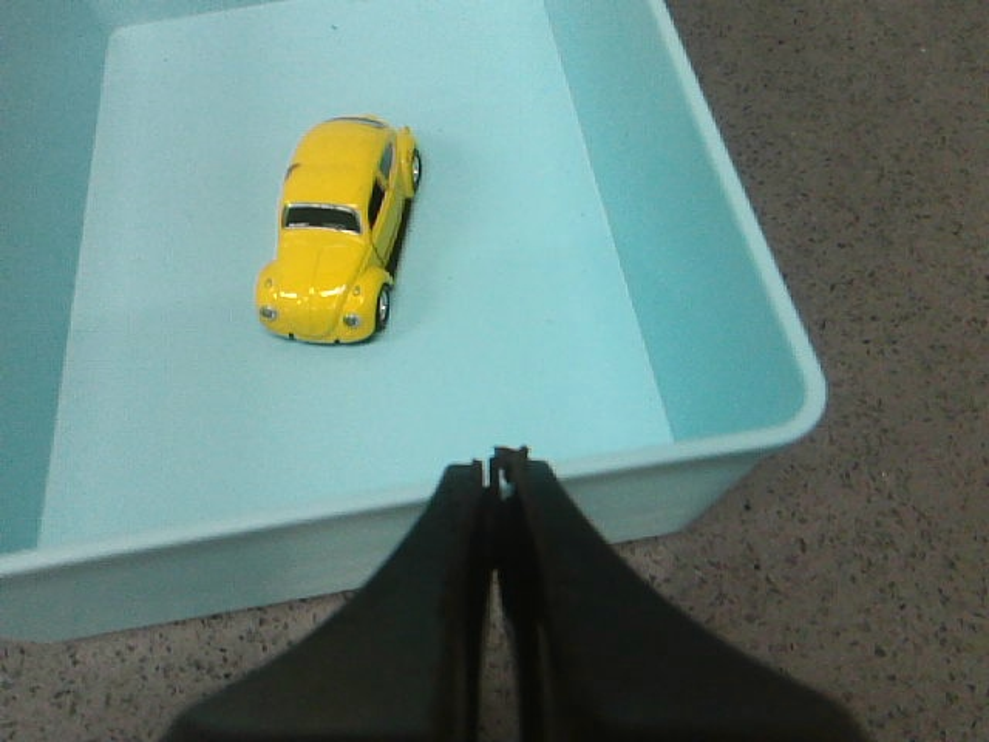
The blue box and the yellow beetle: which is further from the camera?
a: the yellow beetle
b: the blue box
a: the yellow beetle

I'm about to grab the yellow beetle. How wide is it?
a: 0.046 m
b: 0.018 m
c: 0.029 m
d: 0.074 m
a: 0.046 m

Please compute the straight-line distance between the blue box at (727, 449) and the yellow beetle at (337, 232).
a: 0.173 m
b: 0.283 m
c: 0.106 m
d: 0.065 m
a: 0.173 m

